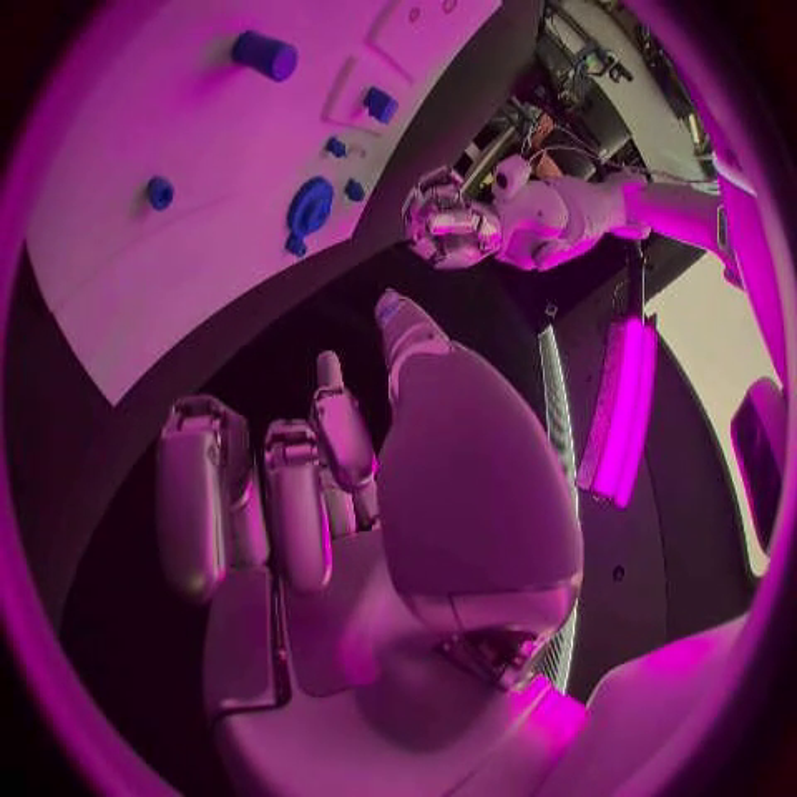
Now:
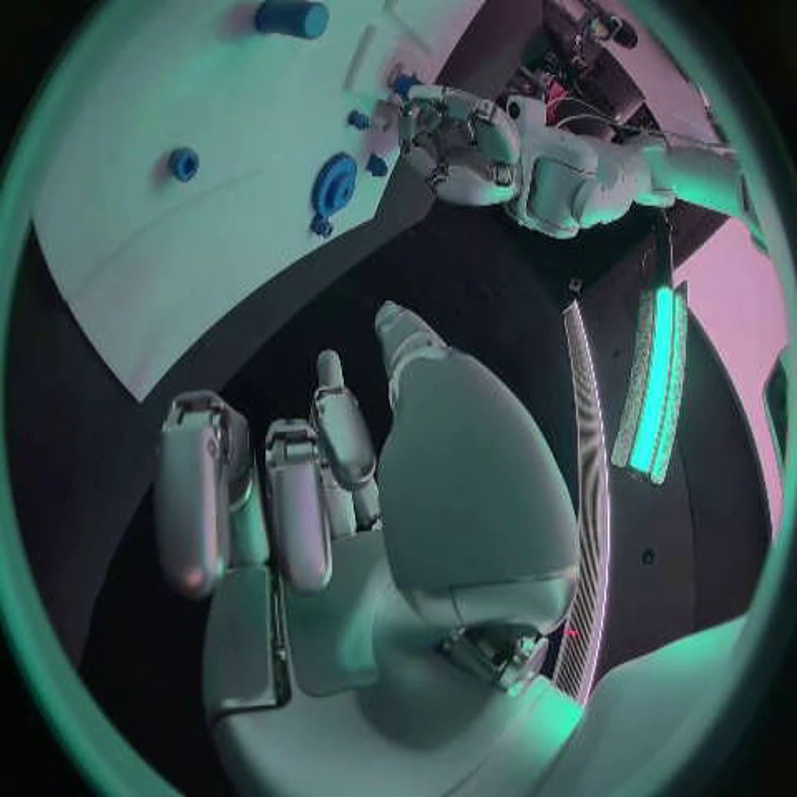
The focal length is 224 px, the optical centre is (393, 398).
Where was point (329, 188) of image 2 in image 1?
[304, 211]
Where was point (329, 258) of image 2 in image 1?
[303, 275]
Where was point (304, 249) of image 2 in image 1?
[278, 267]
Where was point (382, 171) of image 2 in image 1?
[359, 195]
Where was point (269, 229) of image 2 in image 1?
[243, 248]
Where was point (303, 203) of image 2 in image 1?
[277, 224]
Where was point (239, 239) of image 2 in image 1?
[214, 257]
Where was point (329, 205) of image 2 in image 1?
[304, 226]
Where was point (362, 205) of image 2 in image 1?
[338, 226]
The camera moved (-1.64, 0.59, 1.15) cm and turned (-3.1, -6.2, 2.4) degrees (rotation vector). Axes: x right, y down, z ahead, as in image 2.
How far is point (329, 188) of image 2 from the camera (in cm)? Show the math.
Match in image 1: (304, 211)
Lens distortion: too large to triangulate
Estimated depth ≈ 18.5 cm
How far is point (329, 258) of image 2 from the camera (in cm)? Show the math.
Match in image 1: (303, 275)
Lens distortion: too large to triangulate
Estimated depth ≈ 32.9 cm
